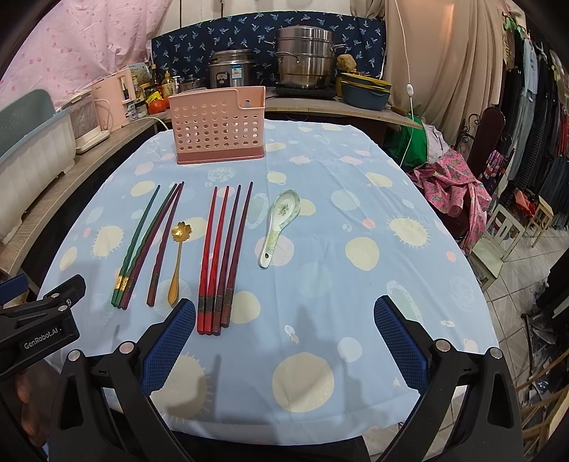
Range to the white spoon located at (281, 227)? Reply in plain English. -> 28.4 cm, roughly.
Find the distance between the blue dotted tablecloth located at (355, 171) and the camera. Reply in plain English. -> 40.0 cm, roughly.
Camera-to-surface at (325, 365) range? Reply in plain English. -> I'd estimate 16.7 cm.
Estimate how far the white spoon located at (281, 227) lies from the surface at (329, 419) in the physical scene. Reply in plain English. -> Somewhere around 22.6 cm.
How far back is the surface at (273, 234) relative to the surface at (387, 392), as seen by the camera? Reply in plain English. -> 13.0 cm farther.
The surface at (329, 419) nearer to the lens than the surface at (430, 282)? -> yes
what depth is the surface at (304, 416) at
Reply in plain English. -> It's roughly 13.5 cm from the lens.
